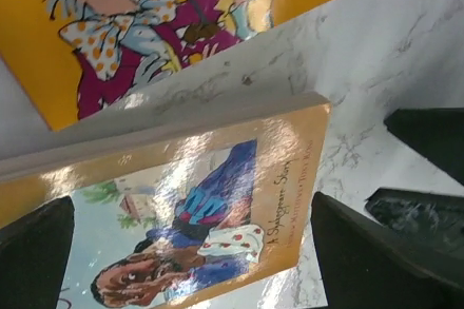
(1) How far is it, along the gripper's heading, from the fingertips to the book located at [191, 208]?
A) 5.8 cm
B) 3.0 cm
Solution: B) 3.0 cm
